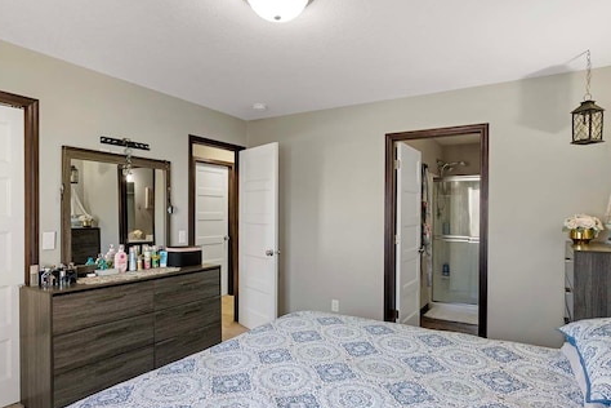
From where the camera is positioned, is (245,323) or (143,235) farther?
(245,323)

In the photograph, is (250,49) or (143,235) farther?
(143,235)

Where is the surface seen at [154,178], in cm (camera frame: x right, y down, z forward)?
(-137, -22, 359)

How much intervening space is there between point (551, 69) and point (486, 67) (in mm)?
495

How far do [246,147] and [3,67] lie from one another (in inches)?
100

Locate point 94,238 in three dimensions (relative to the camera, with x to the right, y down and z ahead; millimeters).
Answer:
(-1664, 273, 3084)

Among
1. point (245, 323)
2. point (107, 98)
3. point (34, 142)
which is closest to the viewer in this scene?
point (34, 142)

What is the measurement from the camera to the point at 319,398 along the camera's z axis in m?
1.39

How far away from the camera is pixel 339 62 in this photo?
9.91 feet

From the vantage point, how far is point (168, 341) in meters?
3.07

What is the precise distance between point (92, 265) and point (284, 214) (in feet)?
6.83

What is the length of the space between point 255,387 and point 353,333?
825mm

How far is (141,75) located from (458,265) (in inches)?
183

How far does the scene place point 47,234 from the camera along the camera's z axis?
2.78m

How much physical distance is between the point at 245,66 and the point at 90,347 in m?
2.27

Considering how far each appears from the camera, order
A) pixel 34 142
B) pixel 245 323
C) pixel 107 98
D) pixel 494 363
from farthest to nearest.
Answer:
pixel 245 323, pixel 107 98, pixel 34 142, pixel 494 363

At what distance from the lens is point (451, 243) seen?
5.74 m

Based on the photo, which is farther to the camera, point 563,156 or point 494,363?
point 563,156

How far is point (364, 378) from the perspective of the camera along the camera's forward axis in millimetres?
1557

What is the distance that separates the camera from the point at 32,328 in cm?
249

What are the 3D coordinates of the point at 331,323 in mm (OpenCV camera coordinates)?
(156, 714, 2347)

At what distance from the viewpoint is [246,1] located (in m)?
2.11

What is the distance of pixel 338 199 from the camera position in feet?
13.8
